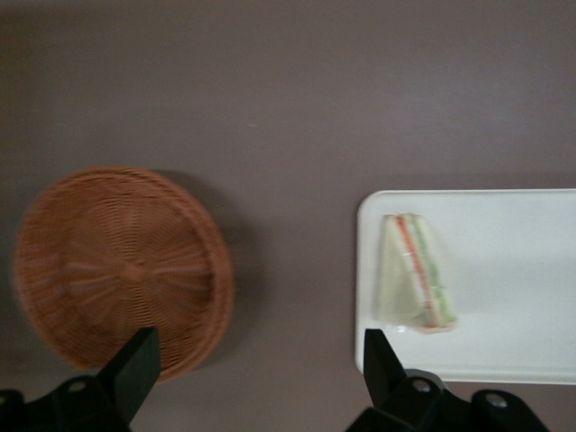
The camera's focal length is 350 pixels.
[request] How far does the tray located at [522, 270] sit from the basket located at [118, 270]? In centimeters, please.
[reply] 54.6 cm
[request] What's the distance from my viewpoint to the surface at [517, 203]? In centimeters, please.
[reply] 44.2 cm
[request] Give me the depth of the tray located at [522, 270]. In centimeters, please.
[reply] 45.5 cm
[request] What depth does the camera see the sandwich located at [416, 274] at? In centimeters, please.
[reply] 40.3 cm
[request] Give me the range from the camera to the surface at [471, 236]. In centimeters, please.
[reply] 45.2 cm
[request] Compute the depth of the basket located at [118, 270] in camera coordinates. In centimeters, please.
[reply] 48.7 cm
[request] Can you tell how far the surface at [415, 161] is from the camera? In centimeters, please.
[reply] 44.5 cm
